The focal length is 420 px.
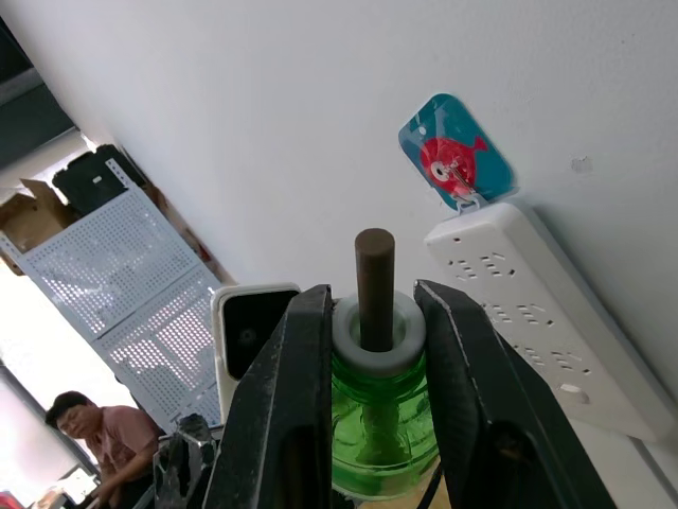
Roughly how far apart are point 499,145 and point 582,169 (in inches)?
1.82

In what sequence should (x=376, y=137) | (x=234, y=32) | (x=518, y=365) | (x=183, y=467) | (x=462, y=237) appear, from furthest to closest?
(x=234, y=32)
(x=376, y=137)
(x=462, y=237)
(x=183, y=467)
(x=518, y=365)

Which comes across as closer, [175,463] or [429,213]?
[175,463]

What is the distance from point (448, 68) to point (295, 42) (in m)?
0.14

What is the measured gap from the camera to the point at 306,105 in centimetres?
36.1

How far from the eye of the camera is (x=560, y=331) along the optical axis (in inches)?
9.82

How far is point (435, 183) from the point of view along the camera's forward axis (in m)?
0.29

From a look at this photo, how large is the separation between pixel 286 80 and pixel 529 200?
0.23 metres

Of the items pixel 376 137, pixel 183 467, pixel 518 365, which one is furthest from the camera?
pixel 376 137

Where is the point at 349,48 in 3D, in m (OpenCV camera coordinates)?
(0.006, -0.138, 0.277)

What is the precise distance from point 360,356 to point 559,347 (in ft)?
0.74

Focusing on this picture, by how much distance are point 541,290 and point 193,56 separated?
0.45 metres

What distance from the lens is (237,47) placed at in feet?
1.29

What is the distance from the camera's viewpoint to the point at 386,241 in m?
0.08

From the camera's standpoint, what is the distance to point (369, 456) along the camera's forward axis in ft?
0.31

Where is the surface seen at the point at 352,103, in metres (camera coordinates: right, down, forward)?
(0.009, -0.112, 0.311)

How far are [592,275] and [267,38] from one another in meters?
0.30

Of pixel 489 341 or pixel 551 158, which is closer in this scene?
pixel 489 341

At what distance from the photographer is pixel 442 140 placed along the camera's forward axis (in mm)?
266

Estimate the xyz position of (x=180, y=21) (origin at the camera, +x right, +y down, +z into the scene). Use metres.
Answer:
(-0.176, -0.255, 0.451)

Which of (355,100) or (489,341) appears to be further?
(355,100)

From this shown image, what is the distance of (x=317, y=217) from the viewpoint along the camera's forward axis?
496 mm

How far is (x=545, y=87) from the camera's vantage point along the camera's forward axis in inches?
7.73
